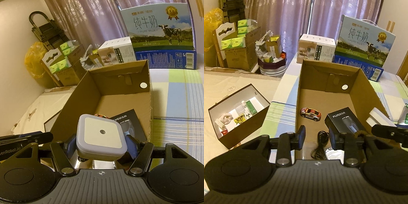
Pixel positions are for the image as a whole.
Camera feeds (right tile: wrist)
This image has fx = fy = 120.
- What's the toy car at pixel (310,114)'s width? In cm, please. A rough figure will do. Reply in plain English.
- A grasp on the toy car at pixel (310,114) requires a jaw opening of about 3 centimeters.
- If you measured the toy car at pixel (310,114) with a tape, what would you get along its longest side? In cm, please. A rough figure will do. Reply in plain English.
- Measured end to end, the toy car at pixel (310,114) is approximately 7 centimeters.
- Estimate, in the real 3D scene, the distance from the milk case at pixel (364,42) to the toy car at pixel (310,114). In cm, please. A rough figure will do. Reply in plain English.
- The Euclidean distance from the milk case at pixel (364,42) to the toy car at pixel (310,114) measures 41 centimeters.
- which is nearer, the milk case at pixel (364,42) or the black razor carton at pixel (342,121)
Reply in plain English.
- From the camera's viewpoint, the closer of the milk case at pixel (364,42) and the black razor carton at pixel (342,121) is the black razor carton.
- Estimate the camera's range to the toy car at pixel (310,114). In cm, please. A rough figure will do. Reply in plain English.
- Looking through the camera, the toy car at pixel (310,114) is about 35 centimeters away.
